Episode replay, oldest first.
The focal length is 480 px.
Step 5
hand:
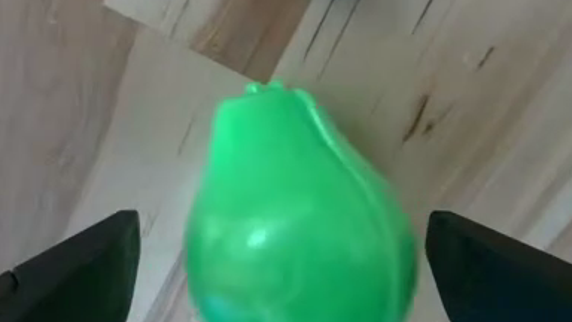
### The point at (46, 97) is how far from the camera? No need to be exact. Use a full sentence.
The camera depth at the point at (46, 97) is 12 cm.

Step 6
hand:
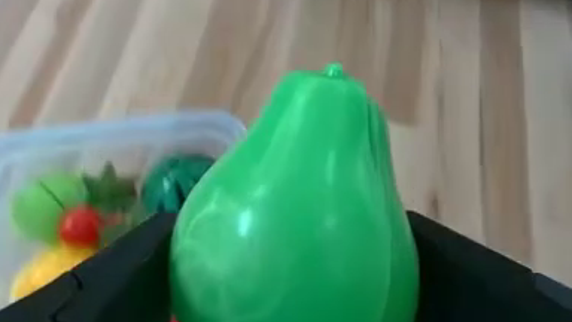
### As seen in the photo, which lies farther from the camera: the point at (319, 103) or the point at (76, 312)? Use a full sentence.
Between the point at (319, 103) and the point at (76, 312), the greater distance from the camera belongs to the point at (319, 103).

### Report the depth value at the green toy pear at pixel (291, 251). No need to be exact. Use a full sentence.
The range from the camera to the green toy pear at pixel (291, 251) is 8 cm.

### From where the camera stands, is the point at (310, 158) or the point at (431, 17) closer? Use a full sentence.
Comparing the point at (310, 158) and the point at (431, 17), the smaller distance from the camera belongs to the point at (310, 158).

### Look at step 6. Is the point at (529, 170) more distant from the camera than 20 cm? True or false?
True.

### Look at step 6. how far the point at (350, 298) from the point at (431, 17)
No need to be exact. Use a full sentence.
The segment joining the point at (350, 298) and the point at (431, 17) has a length of 44 cm.

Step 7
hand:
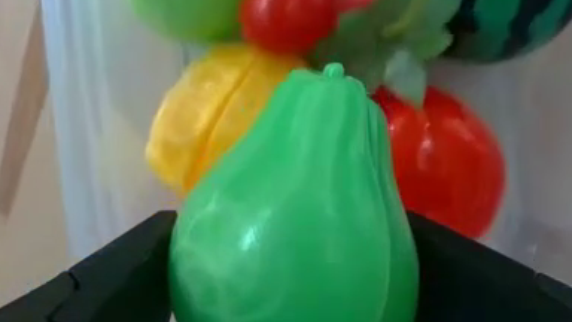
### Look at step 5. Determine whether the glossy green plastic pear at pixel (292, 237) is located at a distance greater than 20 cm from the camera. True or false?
False.

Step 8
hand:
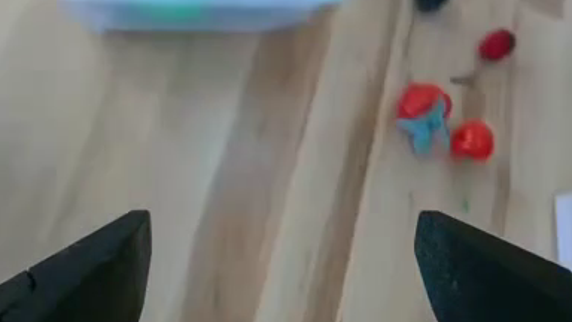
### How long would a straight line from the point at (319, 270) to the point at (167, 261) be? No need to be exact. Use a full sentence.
The point at (167, 261) lies at a distance from the point at (319, 270) of about 8 cm.

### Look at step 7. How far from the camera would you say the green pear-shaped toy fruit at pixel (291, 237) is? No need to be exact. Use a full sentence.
From where the picture was taken, the green pear-shaped toy fruit at pixel (291, 237) is about 8 cm away.

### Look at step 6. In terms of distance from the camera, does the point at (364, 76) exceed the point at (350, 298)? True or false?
True.

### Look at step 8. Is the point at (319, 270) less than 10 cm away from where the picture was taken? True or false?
False.

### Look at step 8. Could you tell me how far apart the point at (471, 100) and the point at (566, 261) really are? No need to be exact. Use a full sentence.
Measured in 3D, the distance from the point at (471, 100) to the point at (566, 261) is 12 cm.

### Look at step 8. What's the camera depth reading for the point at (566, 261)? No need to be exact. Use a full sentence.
The point at (566, 261) appears at a camera distance of 32 cm.

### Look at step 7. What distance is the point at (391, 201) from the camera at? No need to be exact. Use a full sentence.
Seen from the camera, the point at (391, 201) lies at a depth of 8 cm.

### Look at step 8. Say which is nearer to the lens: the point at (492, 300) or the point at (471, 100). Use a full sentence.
Of the point at (492, 300) and the point at (471, 100), nearest the camera position is the point at (492, 300).

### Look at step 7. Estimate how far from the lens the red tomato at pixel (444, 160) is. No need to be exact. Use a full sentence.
The camera sees the red tomato at pixel (444, 160) at a depth of 14 cm.

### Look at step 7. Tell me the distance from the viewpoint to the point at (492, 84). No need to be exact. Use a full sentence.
Judging by eye, the point at (492, 84) is 19 cm from the camera.

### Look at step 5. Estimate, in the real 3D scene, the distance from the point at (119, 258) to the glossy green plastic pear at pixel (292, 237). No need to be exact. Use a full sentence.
Between the point at (119, 258) and the glossy green plastic pear at pixel (292, 237), the distance is 3 cm.

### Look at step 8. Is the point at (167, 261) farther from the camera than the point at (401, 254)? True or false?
False.

